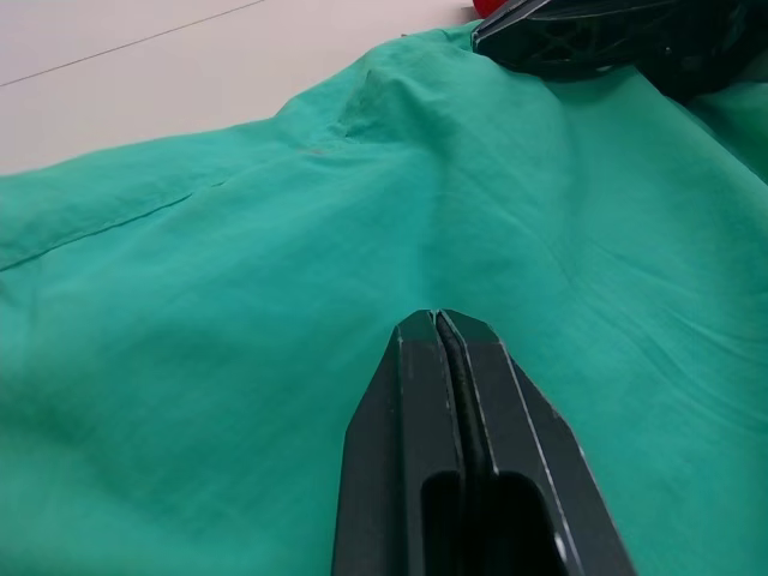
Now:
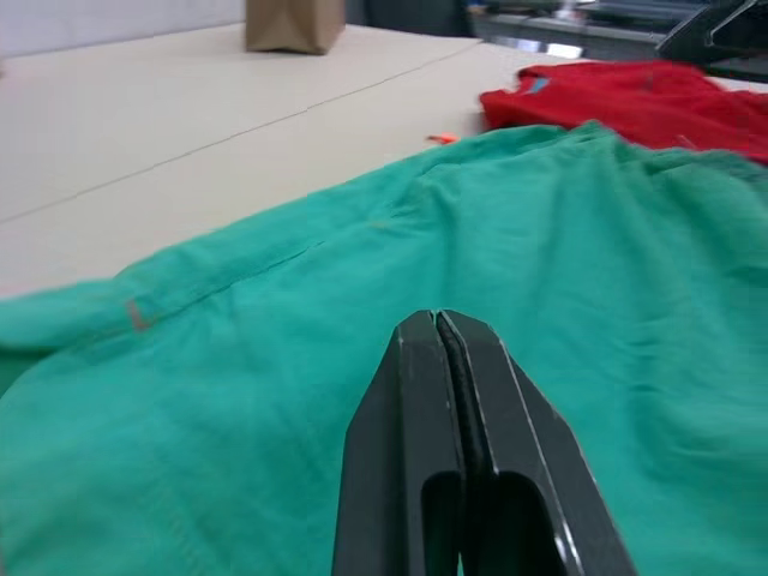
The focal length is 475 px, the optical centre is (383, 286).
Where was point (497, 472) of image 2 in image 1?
on the gripper
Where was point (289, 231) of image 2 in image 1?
[154, 175]
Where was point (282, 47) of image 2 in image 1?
out of view
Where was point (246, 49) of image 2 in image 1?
out of view
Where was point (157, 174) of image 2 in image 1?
[18, 105]
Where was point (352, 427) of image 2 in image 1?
on the gripper
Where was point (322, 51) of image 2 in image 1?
out of view
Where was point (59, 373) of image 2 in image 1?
out of view
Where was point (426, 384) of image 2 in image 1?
on the gripper
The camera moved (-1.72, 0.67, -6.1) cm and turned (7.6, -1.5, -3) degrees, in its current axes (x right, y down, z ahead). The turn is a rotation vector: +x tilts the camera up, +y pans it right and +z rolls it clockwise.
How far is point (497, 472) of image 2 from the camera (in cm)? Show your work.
Match in image 1: it moves with the camera, so can't triangulate
Estimated depth ≈ 5.7 cm
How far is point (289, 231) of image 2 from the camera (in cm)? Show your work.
Match in image 1: (154, 175)
Lens distortion: small
With the camera's turn undone = (154, 175) rotated by (-7.6, 1.5, 3) degrees = (178, 230)
Shift in x = 178 − 289 = -111 px
Pixels from centre = 178 − 383 = -205 px
Depth = (focal length × move right − pixels from centre × move ahead) / shift = (475 × (-1.72) − (-205) × (-6.1)) / (-111) = (-817 − 1250.5) / (-111) = -2067.5 / (-111) = 18.6 cm
